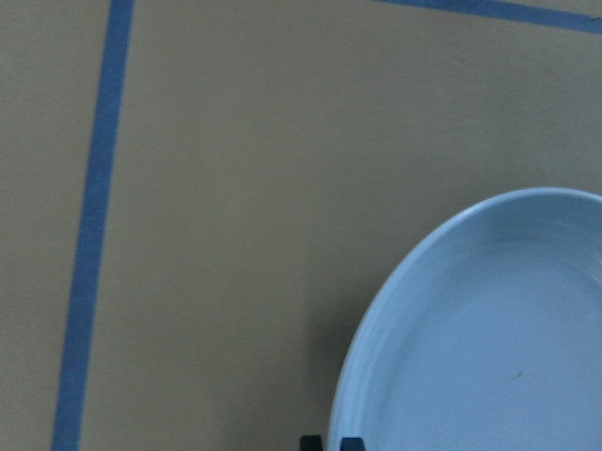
In the depth comparison of the spot at pixel <546, 143> and the spot at pixel <494, 374>, the closer one is the spot at pixel <494, 374>.
The scene depth at the spot at pixel <201, 349> is 17.8 centimeters.
From the lens, the spot at pixel <111, 182> is about 18.0 centimeters away.
The 3D distance between the spot at pixel <152, 50> and the spot at pixel <546, 143> comes to 19.1 centimeters.
Measured point to point, the spot at pixel <201, 349> and the spot at pixel <494, 374> are 12.4 centimeters apart.
